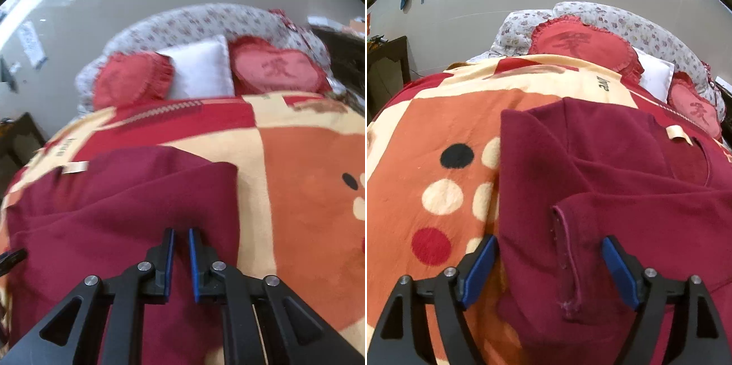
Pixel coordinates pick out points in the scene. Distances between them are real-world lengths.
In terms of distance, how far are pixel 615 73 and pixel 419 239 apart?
1.468 feet

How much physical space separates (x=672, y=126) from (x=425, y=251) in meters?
0.286

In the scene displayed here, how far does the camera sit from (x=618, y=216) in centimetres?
12.2

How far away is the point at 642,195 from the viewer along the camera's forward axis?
0.135 m

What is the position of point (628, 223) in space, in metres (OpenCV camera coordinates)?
(0.061, 0.032, 0.121)

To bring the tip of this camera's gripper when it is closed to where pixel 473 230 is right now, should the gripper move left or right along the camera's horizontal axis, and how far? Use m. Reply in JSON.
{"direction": "left", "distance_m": 0.051}

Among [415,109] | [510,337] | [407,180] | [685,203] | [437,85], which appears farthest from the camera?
[437,85]

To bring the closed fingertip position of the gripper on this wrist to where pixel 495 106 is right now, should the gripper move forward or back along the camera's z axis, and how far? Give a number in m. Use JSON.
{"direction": "forward", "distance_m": 0.033}

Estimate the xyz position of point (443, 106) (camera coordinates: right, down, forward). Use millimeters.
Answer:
(-126, -92, 163)

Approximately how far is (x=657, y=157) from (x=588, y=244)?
0.120 m

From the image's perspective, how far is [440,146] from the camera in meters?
0.139

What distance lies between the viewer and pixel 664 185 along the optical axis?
14.3cm

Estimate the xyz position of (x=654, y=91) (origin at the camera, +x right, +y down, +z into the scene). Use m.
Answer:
(0.402, -0.359, 0.504)

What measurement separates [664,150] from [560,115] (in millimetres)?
120

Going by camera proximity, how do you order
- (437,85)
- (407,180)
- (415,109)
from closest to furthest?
(407,180)
(415,109)
(437,85)

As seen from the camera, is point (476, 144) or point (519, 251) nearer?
point (519, 251)

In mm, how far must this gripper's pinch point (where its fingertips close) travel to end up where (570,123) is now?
96

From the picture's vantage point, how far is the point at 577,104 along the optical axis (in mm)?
148

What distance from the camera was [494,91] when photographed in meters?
0.174

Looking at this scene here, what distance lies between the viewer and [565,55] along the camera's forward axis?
449 mm

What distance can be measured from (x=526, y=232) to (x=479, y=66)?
0.335m

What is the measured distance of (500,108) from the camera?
160mm

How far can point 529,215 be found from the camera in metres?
0.098

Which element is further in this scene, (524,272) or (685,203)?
(685,203)

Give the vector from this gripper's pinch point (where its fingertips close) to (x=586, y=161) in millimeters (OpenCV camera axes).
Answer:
(31, -59, 9)

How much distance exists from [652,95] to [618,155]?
0.976 ft

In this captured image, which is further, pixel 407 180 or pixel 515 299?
pixel 407 180
